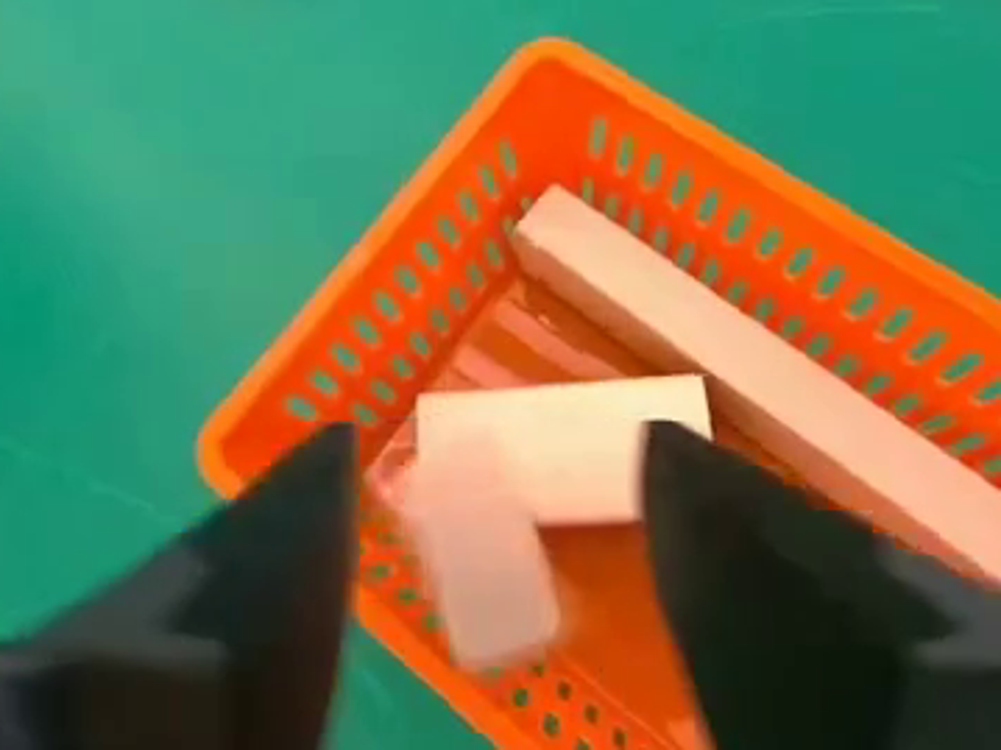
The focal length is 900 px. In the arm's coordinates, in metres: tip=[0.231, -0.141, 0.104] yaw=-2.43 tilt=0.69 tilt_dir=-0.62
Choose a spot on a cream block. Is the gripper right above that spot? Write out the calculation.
Cream block: at (533, 464)
Spot straight below the gripper: (532, 505)
Offset right in the picture: about 0.001 m
Offset up in the picture: about 0.009 m
Picture right, in the arm's axes = (cos(yaw), sin(yaw)) = (cos(-2.43), sin(-2.43)) = (-0.757, -0.653)
Picture up, in the arm's axes = (-sin(yaw), cos(yaw)) = (0.653, -0.757)
Move = offset right * picture right + offset up * picture up = 0.001 * (-0.757, -0.653) + 0.009 * (0.653, -0.757) = (0.005, -0.007) m
Goal = tip + move = (0.231, -0.141) + (0.005, -0.007) = (0.236, -0.148) m
Distance to move = sqrt(0.005^2 + (-0.007)^2) = 0.009 m
Lined up (within 0.02 m)? 0.009 < 0.02, so yes
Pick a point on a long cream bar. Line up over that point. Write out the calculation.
Long cream bar: at (768, 394)
Spot straight below the gripper: (532, 505)
Offset right in the picture: about 0.047 m
Offset up in the picture: about 0.021 m
Picture right, in the arm's axes = (cos(yaw), sin(yaw)) = (cos(-2.43), sin(-2.43)) = (-0.757, -0.653)
Picture up, in the arm's axes = (-sin(yaw), cos(yaw)) = (0.653, -0.757)
Move = offset right * picture right + offset up * picture up = 0.047 * (-0.757, -0.653) + 0.021 * (0.653, -0.757) = (-0.022, -0.047) m
Goal = tip + move = (0.231, -0.141) + (-0.022, -0.047) = (0.209, -0.188) m
Distance to move = sqrt((-0.022)^2 + (-0.047)^2) = 0.052 m
Lined up to begin with (within 0.02 m)? 0.052 >= 0.02, so no
